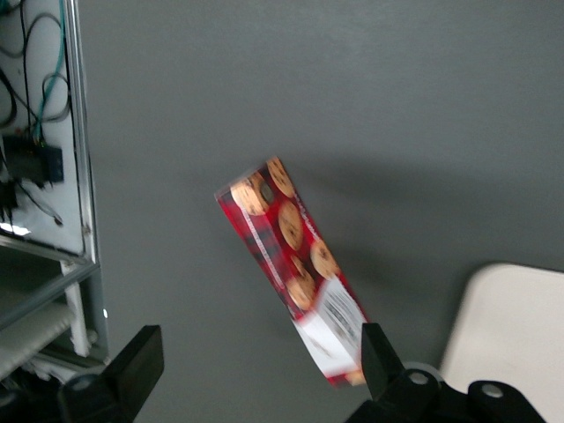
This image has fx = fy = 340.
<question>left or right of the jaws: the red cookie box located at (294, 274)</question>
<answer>Right, no doubt.</answer>
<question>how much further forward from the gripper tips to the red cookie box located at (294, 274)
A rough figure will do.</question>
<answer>About 0.16m.</answer>
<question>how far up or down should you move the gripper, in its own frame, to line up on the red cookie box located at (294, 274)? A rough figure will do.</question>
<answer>You'd move 0.03m down.</answer>
